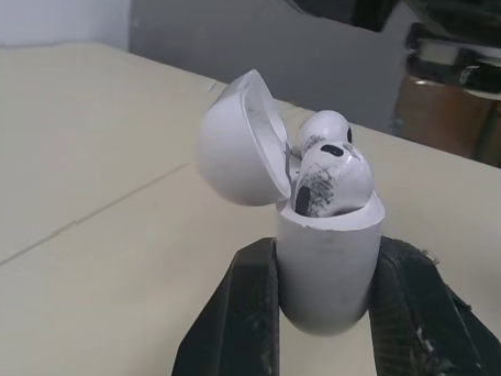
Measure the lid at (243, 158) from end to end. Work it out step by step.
Physical size ≈ 2.6 cm
Edge pixels: (243, 76), (243, 205)
Size in the image = 205 - 76 = 129 px
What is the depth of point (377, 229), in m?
0.076
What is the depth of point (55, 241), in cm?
27.5
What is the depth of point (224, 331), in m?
0.065
